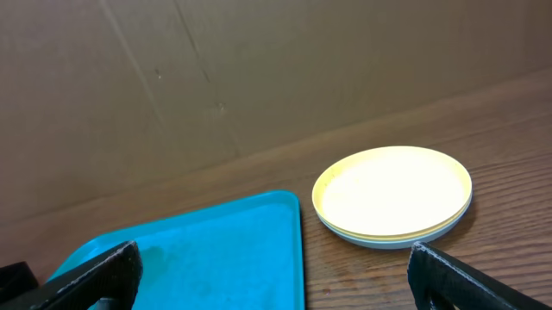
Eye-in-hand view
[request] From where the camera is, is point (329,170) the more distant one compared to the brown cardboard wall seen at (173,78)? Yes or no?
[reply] No.
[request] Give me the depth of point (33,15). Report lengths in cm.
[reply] 55.5 cm.
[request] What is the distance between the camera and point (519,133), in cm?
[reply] 39.4 cm.
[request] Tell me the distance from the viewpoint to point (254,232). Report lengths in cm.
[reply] 39.5 cm.
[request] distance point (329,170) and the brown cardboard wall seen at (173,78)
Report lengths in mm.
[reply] 389 mm.
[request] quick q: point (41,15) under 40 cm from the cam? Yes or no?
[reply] No.
